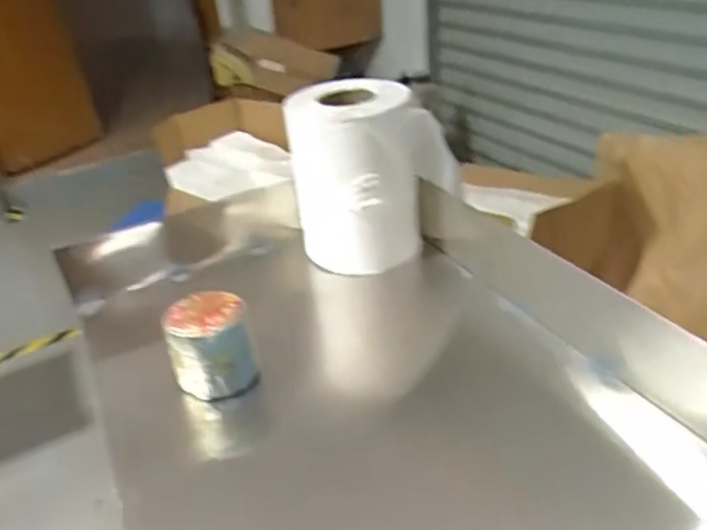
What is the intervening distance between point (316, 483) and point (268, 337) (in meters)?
0.421

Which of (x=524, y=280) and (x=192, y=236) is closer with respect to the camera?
(x=524, y=280)

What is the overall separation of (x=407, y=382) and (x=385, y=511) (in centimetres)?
37.8

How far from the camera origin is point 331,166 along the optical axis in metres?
0.836

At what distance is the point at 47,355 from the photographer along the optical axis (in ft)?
7.591

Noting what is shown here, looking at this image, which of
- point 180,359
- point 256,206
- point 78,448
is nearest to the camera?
point 180,359

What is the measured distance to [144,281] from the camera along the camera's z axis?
2.920 feet

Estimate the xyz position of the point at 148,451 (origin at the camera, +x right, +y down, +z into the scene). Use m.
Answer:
(-0.345, 0.313, 1.024)

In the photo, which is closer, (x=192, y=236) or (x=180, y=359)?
(x=180, y=359)

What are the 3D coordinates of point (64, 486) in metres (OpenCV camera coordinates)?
(-0.813, 0.623, 1.717)

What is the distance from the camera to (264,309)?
91.2 cm

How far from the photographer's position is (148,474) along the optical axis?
104.0 centimetres

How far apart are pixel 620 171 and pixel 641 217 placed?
5.73 inches

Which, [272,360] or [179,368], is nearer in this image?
[179,368]

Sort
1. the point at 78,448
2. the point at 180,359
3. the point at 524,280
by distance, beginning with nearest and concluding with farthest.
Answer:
the point at 180,359 → the point at 524,280 → the point at 78,448

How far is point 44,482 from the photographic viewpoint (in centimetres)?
172.5

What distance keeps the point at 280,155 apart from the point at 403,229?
140.4 cm

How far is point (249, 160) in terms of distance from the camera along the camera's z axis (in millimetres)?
2242

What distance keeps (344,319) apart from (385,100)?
0.324m

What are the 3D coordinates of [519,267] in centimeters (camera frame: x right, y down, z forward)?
(21.1, 0.3, 77.5)

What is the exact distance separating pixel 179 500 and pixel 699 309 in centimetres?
145.7

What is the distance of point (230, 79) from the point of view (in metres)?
2.495

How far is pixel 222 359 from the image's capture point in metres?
0.648
